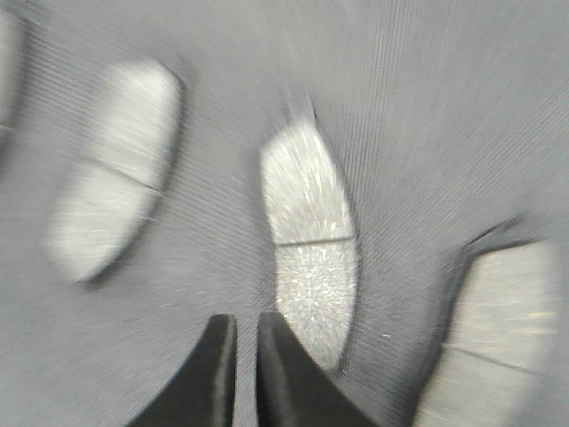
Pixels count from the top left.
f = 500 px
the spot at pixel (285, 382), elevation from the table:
15.6 cm.
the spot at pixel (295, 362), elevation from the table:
14.9 cm.
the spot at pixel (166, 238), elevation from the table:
0.0 cm.
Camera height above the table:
23.8 cm.
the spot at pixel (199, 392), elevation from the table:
16.2 cm.
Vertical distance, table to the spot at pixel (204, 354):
14.8 cm.
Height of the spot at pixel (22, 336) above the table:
0.0 cm.
